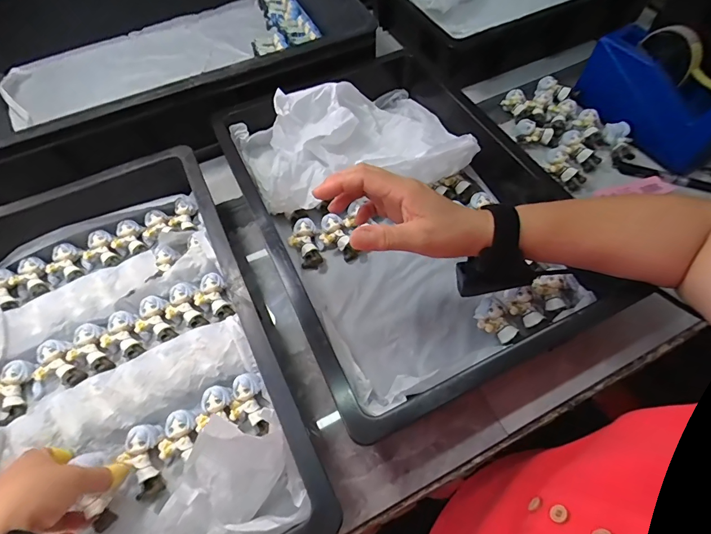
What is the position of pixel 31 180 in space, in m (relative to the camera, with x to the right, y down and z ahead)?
(-0.415, -0.110, 0.496)

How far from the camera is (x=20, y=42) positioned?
0.659 meters

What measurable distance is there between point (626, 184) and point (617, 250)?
220 mm

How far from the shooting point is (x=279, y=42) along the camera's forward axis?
671 mm

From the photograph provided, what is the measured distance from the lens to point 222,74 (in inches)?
19.79

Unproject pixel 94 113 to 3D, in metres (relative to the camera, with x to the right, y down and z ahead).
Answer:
(-0.318, -0.186, 0.472)

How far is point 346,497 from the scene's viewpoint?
358 millimetres

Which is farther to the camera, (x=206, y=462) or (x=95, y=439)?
(x=95, y=439)

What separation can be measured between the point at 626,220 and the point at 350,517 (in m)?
0.344

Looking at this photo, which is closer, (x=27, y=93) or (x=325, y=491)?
(x=325, y=491)

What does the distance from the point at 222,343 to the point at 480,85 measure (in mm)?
499

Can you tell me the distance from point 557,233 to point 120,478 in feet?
1.373

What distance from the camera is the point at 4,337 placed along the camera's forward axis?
410 mm

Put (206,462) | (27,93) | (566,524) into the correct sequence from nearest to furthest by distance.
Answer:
(566,524) < (206,462) < (27,93)

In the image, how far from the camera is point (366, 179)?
32.0 cm

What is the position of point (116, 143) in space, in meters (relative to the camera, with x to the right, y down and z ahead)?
(-0.308, -0.160, 0.502)

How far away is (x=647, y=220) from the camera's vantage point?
306 mm

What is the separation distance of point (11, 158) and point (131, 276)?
202 millimetres

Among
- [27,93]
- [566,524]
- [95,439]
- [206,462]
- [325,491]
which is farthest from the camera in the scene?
[27,93]

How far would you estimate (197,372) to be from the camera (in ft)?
1.282

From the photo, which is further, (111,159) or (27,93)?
(27,93)

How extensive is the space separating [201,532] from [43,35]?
2.682 feet

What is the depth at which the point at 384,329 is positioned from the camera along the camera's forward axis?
1.415ft
